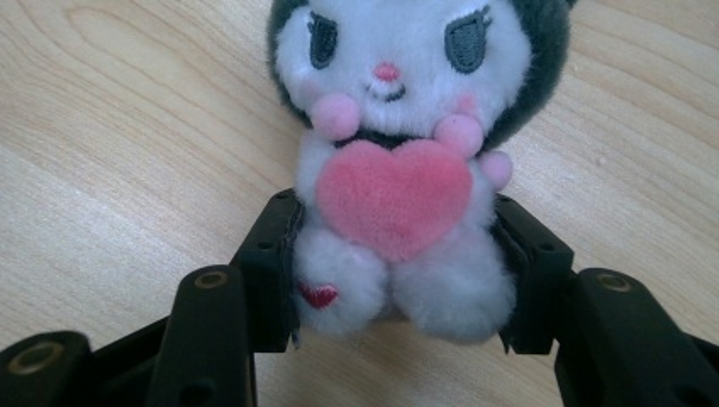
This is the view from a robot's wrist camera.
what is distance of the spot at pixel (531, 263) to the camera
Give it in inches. 2.8
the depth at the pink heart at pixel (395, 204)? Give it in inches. 2.6
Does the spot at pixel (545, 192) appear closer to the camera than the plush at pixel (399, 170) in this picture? No
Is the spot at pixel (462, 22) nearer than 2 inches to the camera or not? No
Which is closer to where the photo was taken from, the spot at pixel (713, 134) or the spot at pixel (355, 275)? spot at pixel (355, 275)
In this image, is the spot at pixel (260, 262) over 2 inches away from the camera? Yes
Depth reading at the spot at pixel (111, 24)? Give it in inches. 4.6
